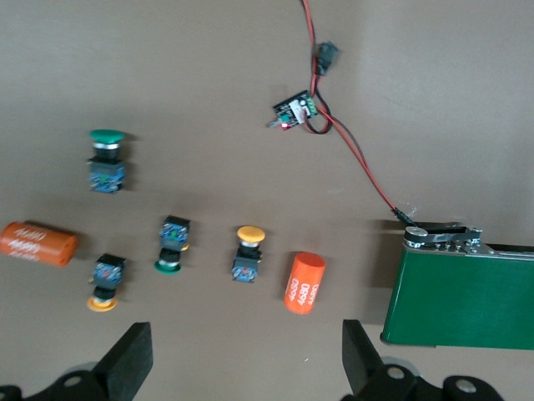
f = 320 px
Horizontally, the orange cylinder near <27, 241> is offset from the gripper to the left.
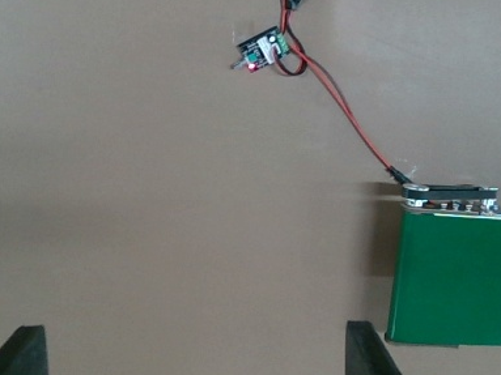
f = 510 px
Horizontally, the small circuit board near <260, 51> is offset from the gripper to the right.
